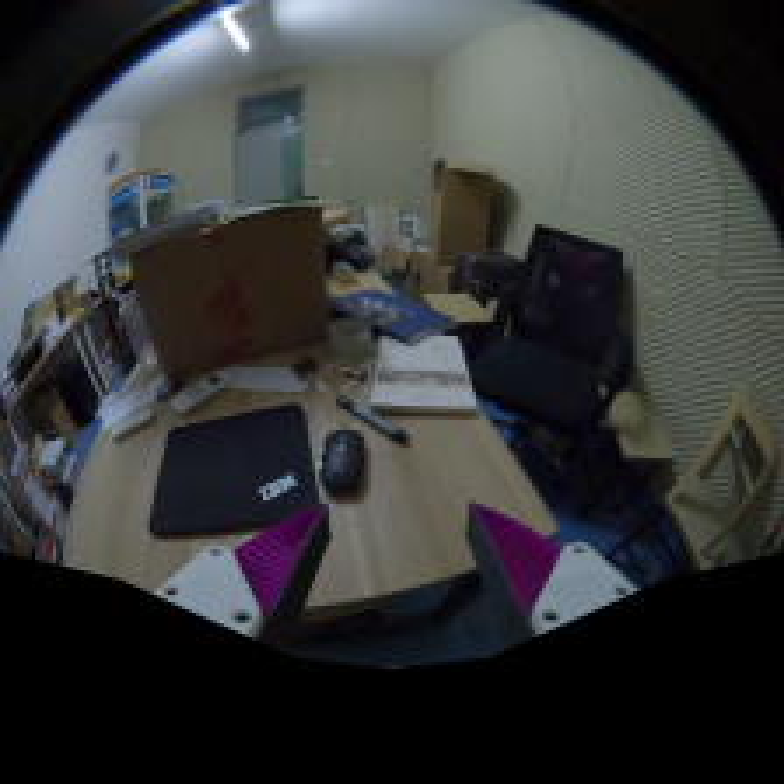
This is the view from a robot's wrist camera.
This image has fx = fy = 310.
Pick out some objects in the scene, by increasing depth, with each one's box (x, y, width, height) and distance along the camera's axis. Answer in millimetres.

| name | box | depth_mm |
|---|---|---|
| black computer mouse | [318, 430, 46, 64] | 359 |
| black mouse pad | [150, 406, 168, 130] | 383 |
| black pen | [336, 396, 70, 48] | 464 |
| white remote control | [172, 371, 56, 45] | 510 |
| cardboard box | [133, 206, 196, 172] | 529 |
| white book | [368, 336, 108, 77] | 537 |
| blue book | [329, 290, 126, 56] | 704 |
| black office chair | [469, 224, 165, 290] | 1157 |
| cardboard box | [430, 161, 67, 105] | 1728 |
| cardboard box | [322, 206, 28, 22] | 1865 |
| cardboard box | [420, 262, 35, 32] | 2227 |

